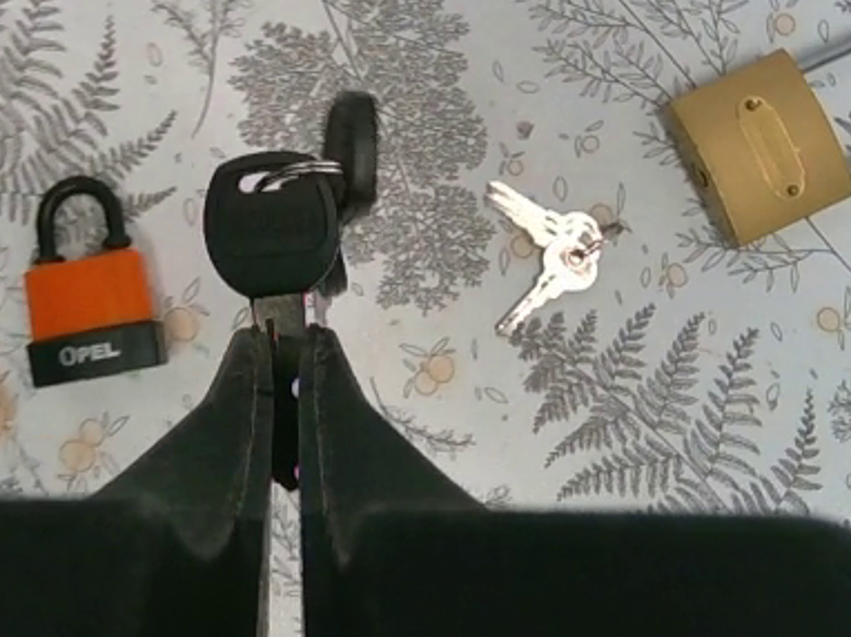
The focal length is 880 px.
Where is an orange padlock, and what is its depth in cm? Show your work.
Position in the image: (92, 308)
Edges: (67, 178), (101, 375)
Apparent size = sqrt((101 - 67)**2 + (375 - 178)**2) = 200 px
Actual size ~ 7.2 cm
Distance = focal length * actual size / apparent size = 880 * 7.2 / 200 = 31.7 cm
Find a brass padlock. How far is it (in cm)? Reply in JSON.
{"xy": [756, 141], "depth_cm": 29.7}
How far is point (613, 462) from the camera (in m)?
0.310
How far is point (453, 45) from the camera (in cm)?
31.9
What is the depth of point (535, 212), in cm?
31.4
